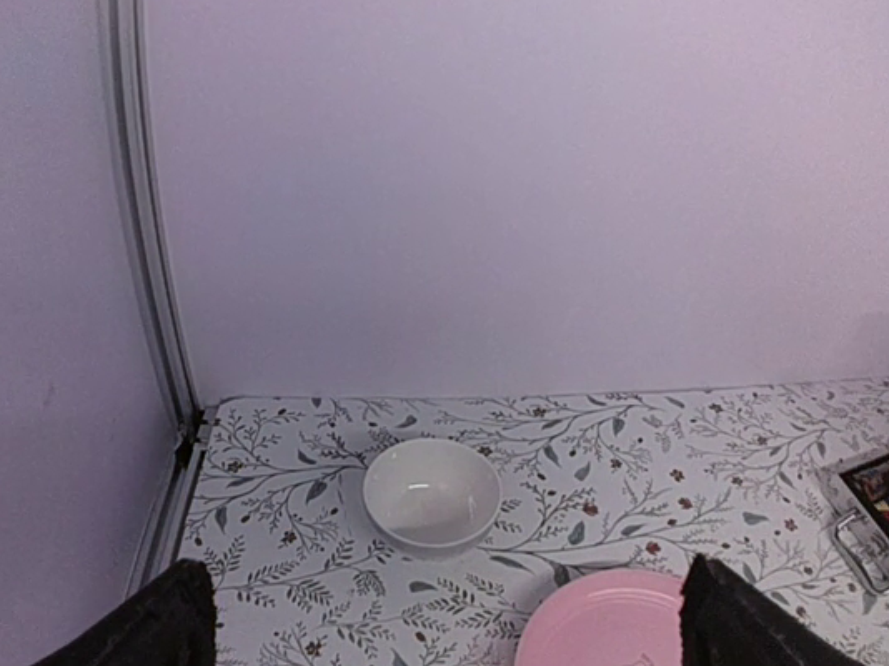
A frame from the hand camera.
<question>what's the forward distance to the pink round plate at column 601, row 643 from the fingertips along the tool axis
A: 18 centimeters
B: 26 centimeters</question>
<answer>A</answer>
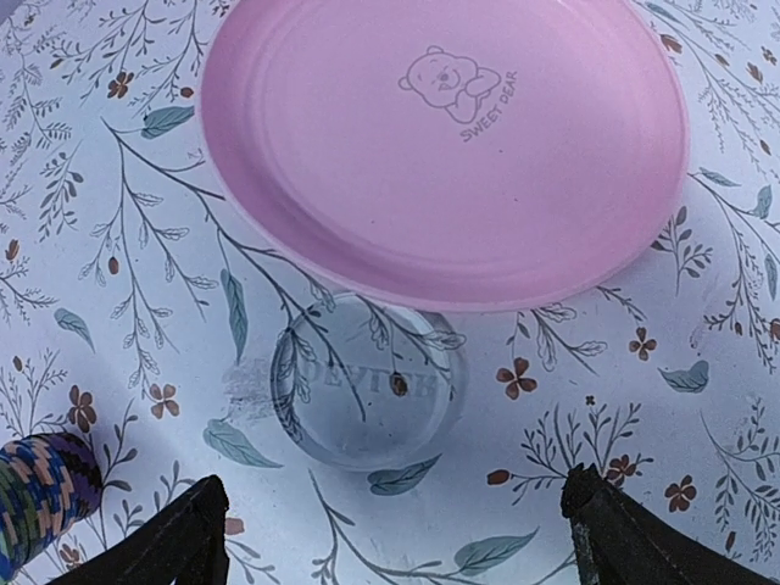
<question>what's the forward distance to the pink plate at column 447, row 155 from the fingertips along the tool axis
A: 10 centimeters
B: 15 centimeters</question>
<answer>A</answer>
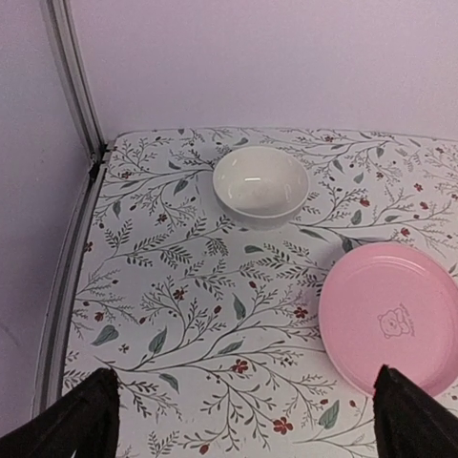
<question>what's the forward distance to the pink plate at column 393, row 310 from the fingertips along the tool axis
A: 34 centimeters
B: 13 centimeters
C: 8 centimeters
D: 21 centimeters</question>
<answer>D</answer>
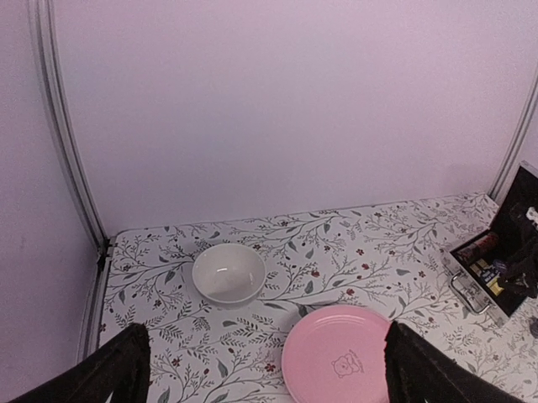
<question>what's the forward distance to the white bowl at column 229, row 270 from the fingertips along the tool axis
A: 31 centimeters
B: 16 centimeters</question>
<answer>A</answer>
